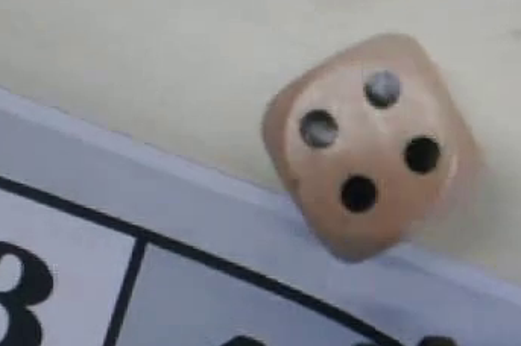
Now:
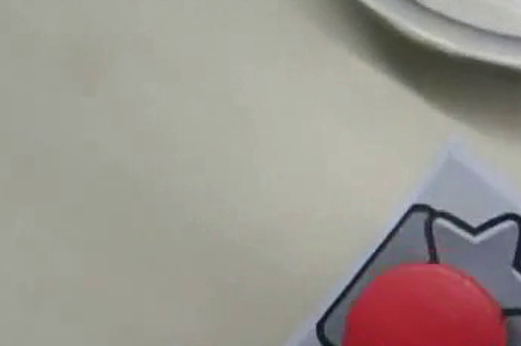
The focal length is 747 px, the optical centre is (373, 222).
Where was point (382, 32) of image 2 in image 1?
out of view
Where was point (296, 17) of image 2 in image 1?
out of view
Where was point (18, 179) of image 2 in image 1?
out of view
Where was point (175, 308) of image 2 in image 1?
out of view
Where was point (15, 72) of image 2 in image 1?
out of view
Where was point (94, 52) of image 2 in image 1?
out of view
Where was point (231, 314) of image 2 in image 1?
out of view
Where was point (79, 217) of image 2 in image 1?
out of view
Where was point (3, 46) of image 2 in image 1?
out of view
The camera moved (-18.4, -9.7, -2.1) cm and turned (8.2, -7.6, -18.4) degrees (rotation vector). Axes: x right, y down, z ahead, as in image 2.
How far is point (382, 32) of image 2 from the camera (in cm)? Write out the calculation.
Match in image 1: out of view, so can't triangulate
Depth by eye ≈ 22.1 cm
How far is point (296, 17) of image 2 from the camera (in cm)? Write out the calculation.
Match in image 1: out of view, so can't triangulate
Depth by eye ≈ 22.7 cm
